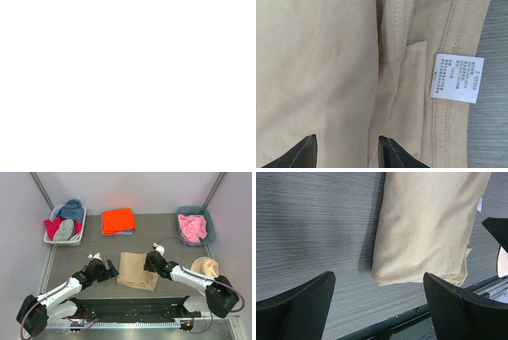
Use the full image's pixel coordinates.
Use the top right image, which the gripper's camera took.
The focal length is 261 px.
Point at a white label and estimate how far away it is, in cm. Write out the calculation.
Pixel: (457, 77)
Endpoints: (432, 74), (480, 81)
Apparent size = sqrt((480 - 432)^2 + (81 - 74)^2) = 49 px
Real size ≈ 3.2 cm
Depth = focal length * real size / apparent size = 261 * 3.2 / 49 = 17.0 cm
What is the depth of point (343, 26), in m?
0.167
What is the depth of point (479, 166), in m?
0.189
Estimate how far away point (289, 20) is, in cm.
18.5
